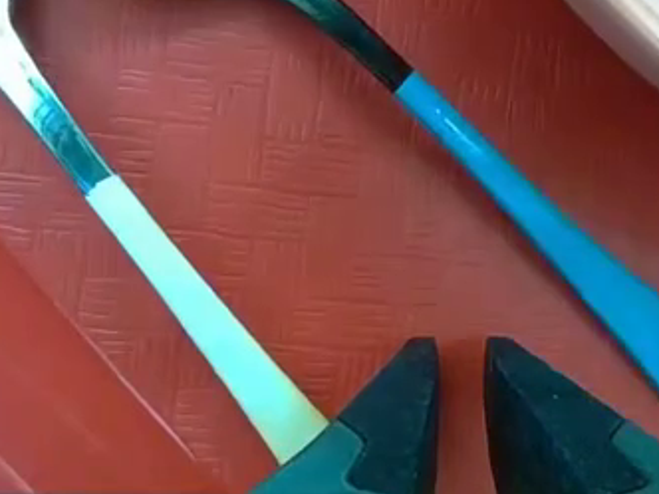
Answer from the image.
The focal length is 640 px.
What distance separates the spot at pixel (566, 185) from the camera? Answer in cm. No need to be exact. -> 11
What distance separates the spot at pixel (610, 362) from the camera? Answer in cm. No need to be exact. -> 11
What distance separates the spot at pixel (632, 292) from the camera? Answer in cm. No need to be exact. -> 11
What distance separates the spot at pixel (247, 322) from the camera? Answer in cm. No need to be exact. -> 10
